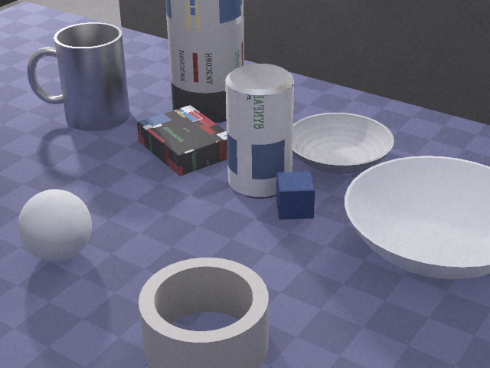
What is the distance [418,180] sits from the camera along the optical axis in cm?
81.1

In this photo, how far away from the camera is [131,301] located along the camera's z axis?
2.312 feet

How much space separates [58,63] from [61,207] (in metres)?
0.273

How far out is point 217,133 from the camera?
35.29 inches

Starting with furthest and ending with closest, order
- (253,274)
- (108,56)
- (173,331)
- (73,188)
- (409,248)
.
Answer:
(108,56) > (73,188) > (409,248) > (253,274) > (173,331)

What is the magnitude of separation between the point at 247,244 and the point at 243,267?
10.7cm

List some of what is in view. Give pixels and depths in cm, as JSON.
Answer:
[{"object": "can", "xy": [259, 128], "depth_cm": 78.8}, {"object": "mug", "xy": [87, 76], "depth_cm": 92.2}]

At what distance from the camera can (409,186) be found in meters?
0.809

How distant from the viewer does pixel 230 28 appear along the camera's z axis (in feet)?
3.020

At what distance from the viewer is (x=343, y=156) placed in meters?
0.897

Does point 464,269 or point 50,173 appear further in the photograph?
point 50,173

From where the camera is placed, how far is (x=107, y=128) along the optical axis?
0.962 m

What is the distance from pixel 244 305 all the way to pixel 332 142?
307 mm

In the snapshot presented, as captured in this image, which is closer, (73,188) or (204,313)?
(204,313)

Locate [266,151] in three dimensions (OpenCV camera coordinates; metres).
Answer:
(0.020, -0.032, 0.802)

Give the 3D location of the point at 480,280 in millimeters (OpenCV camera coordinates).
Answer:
(206, 84, 723)

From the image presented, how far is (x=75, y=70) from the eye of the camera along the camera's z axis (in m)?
0.921

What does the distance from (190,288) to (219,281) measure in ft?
0.081
